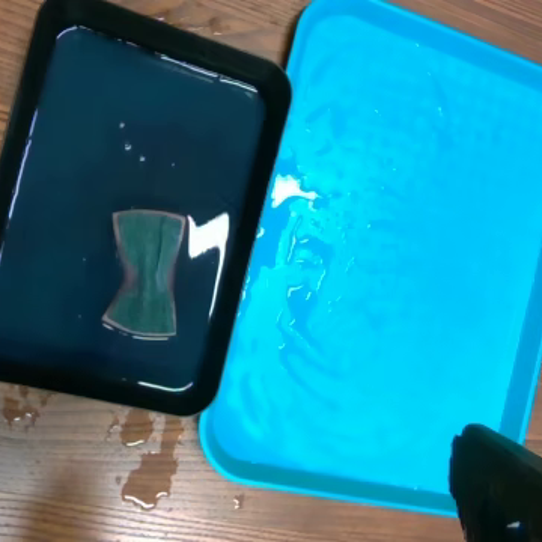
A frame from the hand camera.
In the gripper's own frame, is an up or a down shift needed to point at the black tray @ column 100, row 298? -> Down
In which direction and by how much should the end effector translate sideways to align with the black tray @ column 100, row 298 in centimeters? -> Left 8.9 centimetres
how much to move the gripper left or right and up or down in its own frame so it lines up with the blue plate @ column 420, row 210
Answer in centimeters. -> Right 18.0 centimetres / down 6.8 centimetres
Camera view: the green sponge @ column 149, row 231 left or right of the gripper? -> Left
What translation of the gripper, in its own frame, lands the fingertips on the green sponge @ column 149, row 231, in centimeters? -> Left 4.9 centimetres / down 5.9 centimetres / forward 26.5 centimetres
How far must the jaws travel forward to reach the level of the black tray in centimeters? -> 25.4 centimetres
